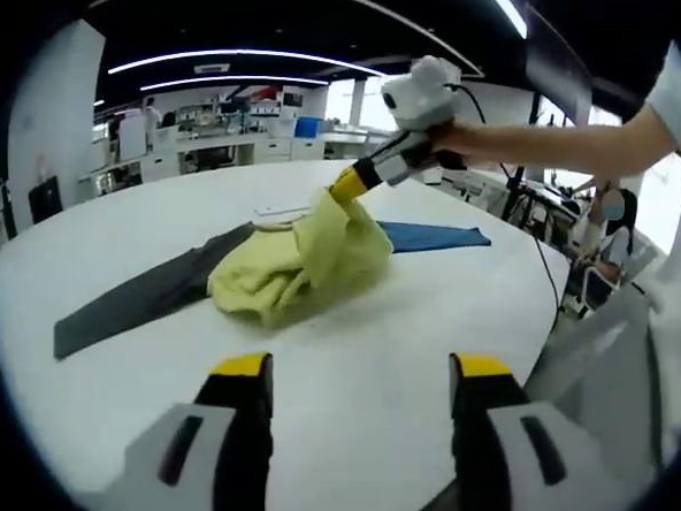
point (349, 416) depth from viewpoint	190 millimeters
nearest pick (point (163, 344), point (200, 89))	point (163, 344)
farther target (point (234, 82), point (344, 363))	point (234, 82)
measured depth of point (537, 376)	217 millimeters
